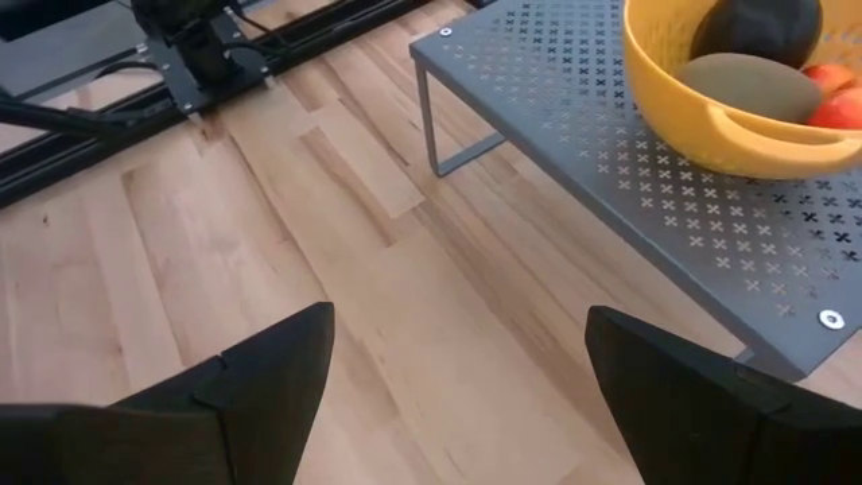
- Robot, how far forward along the approach axis is the colander from your fingertips in cm?
- About 6.8 cm
- Shift the hand to face the colander: how much over and up or down in cm?
- Right: 10.6 cm; up: 3.5 cm
